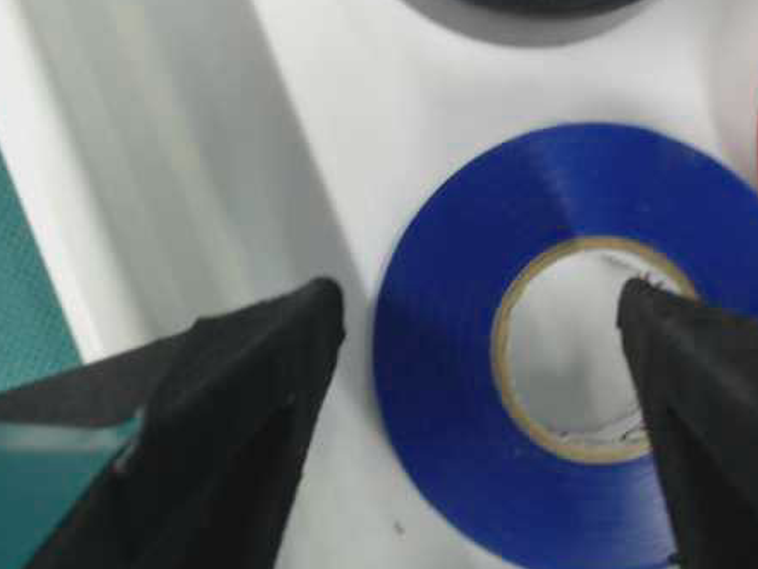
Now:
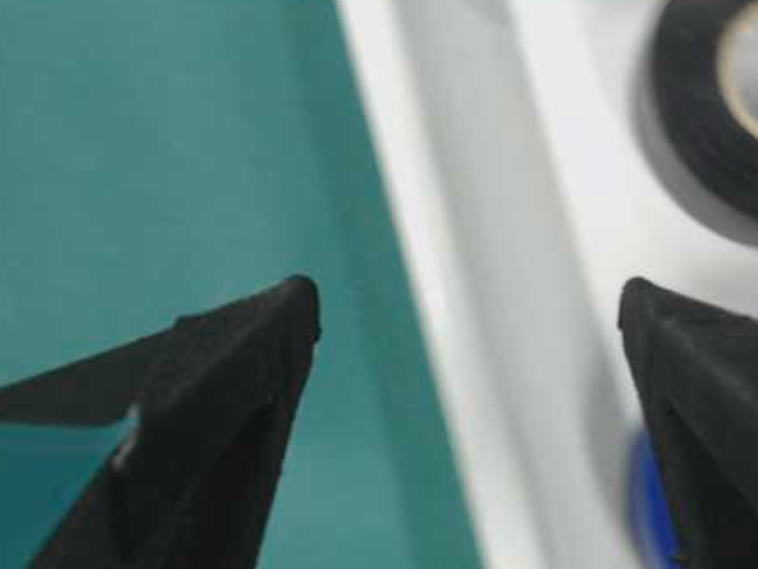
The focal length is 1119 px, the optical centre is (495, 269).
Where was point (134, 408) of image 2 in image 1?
on the gripper
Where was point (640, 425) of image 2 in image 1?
[385, 291]
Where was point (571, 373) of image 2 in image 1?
[289, 238]
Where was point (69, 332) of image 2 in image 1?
out of view
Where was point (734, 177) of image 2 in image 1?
out of view
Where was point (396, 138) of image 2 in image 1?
out of view
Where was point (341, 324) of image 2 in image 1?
out of view
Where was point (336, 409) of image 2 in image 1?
out of view
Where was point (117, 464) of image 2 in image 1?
on the gripper
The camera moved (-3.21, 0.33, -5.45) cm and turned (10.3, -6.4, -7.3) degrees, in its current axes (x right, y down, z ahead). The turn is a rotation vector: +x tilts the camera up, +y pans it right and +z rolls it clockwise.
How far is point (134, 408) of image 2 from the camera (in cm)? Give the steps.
Match in image 1: it moves with the camera, so can't triangulate
Estimated depth: about 9.8 cm
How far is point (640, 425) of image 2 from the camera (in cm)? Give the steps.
Match in image 1: (385, 291)
Lens distortion: small
With the camera's turn undone = (385, 291) rotated by (-10.3, 6.4, 7.3) degrees = (495, 488)
Parallax in x = 495 - 640 = -145 px
Pixels from centre = 495 - 495 = 0 px
Depth = (focal length * move right - pixels from centre * move ahead) / parallax = (1119 * (-3.21) - 0 * (-5.45)) / (-145) = (-3591.99 - 0) / (-145) = -3591.99 / (-145) = 24.8 cm
